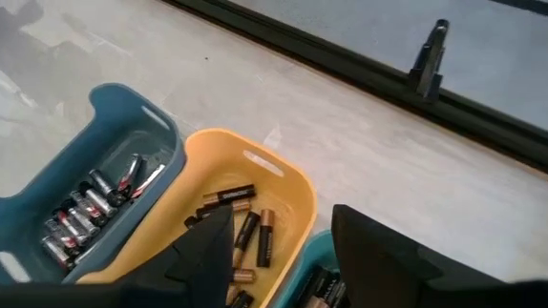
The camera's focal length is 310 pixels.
Query: Which side of the blue tray at <16, 215> is the black frame rail at <351, 81> on in the image, left or right?
Result: right
Query: The black frame rail at <351, 81> needs to end up where the orange tray at <295, 195> is; how far left/right, up/down and forward/back should it go by the camera's axes? Measure in cm. Positive means right and up and forward.
Result: -5.9, -9.8, -6.3
Query: which way does the black frame rail at <351, 81> move in the image to get to the blue tray at <16, 215>, up or down?
Result: down
